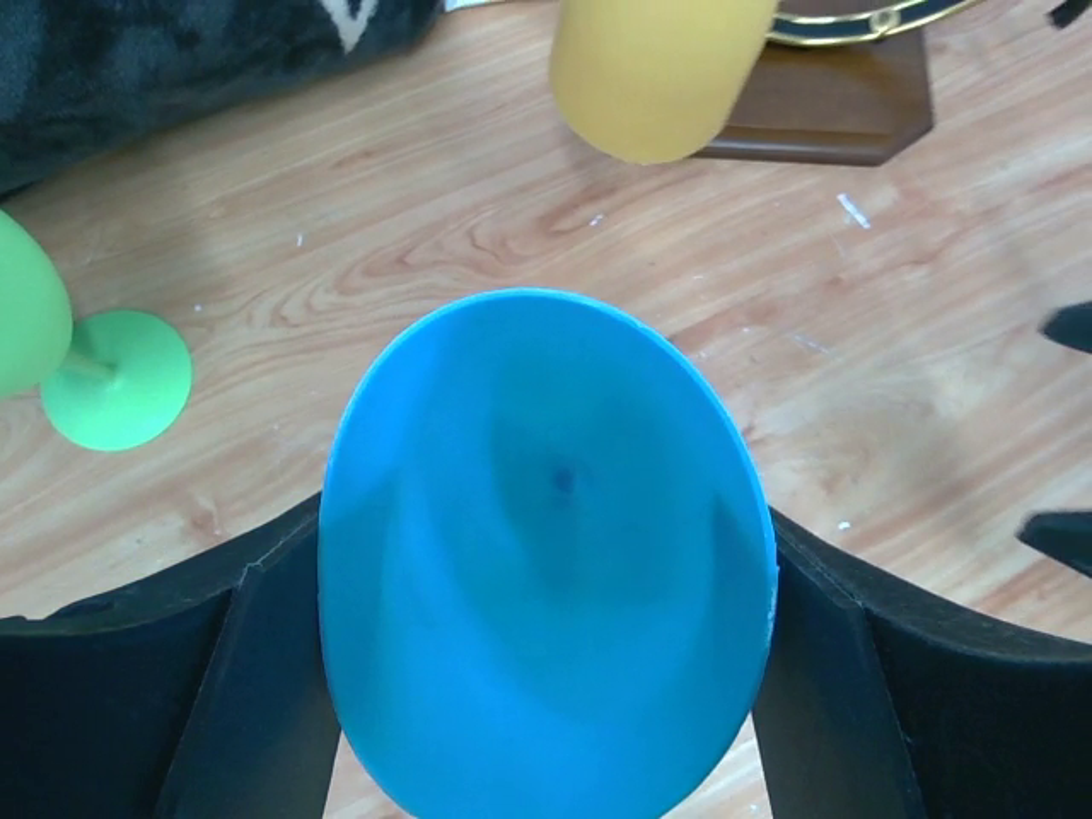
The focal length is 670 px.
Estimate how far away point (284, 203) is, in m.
0.367
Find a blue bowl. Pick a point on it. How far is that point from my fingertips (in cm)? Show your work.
Where the fingertips would meet: at (553, 498), depth ≈ 14.9 cm
Blue bowl: at (548, 567), depth ≈ 15.2 cm
Ahead = object depth - fingertip depth = 15.2 - 14.9 = 0.3 cm
Right of the fingertips ≈ -0.1 cm
Down from the fingertips ≈ 1.6 cm
Total distance = √(ahead² + right² + down²) = √(0.3² + (-0.1)² + 1.6²) = 1.6 cm
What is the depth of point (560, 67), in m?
0.264
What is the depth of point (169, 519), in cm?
33.1
